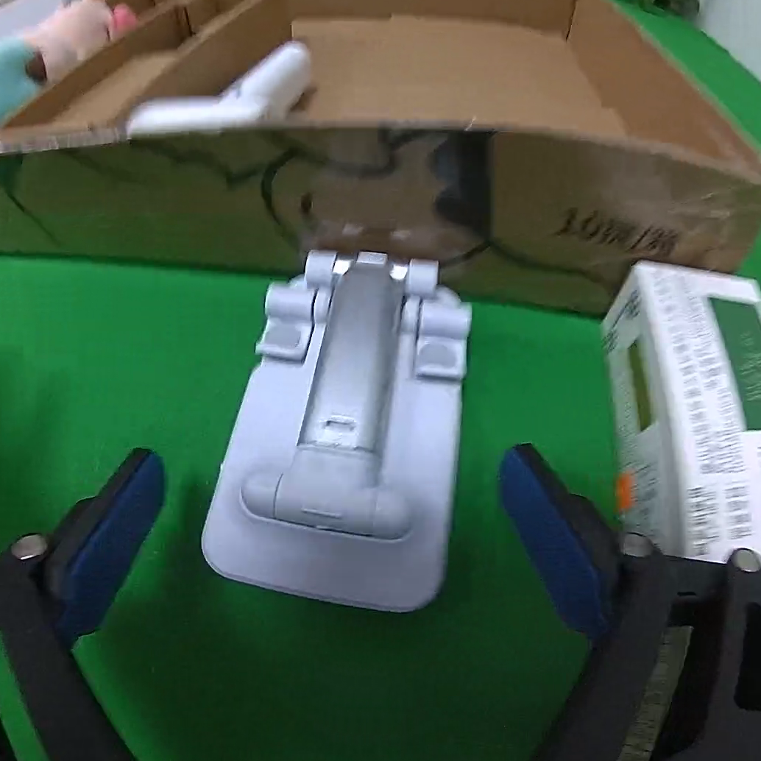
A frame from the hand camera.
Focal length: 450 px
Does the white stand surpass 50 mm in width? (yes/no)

Yes.

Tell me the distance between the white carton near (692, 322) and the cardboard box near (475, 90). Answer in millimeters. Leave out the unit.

212

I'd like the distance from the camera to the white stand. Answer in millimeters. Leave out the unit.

103

